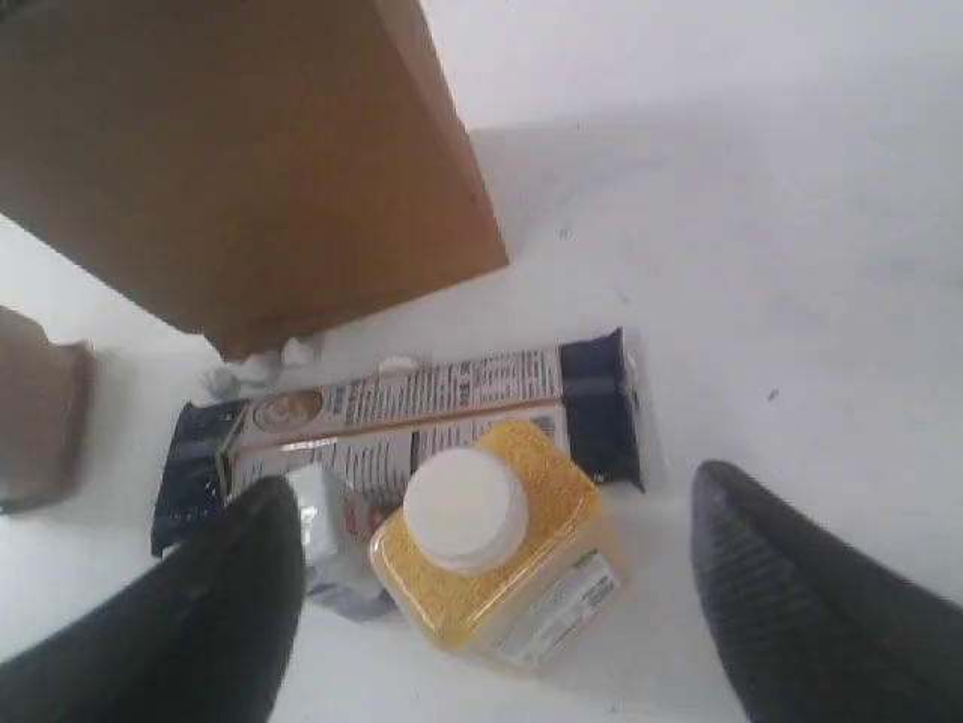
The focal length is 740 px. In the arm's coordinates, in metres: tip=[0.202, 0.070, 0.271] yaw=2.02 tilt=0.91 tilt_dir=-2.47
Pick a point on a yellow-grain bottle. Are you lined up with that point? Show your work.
Yellow-grain bottle: at (497, 579)
Spot straight below the gripper: (627, 686)
Gap right in the image ~ -0.030 m
Gap up in the image ~ 0.022 m
Image right, in the arm's axes = (cos(yaw), sin(yaw)) = (cos(2.02), sin(2.02)) = (-0.434, 0.901)
Image up, in the arm's axes = (-sin(yaw), cos(yaw)) = (-0.901, -0.434)
Move = gap right * image right + gap up * image up = -0.030 * (-0.434, 0.901) + 0.022 * (-0.901, -0.434) = (-0.007, -0.037) m
Goal = tip + move = (0.202, 0.070) + (-0.007, -0.037) = (0.195, 0.033) m
Length of the move = sqrt((-0.007)**2 + (-0.037)**2) = 0.038 m
Lined up (within 0.02 m)? 0.038 >= 0.02, so no
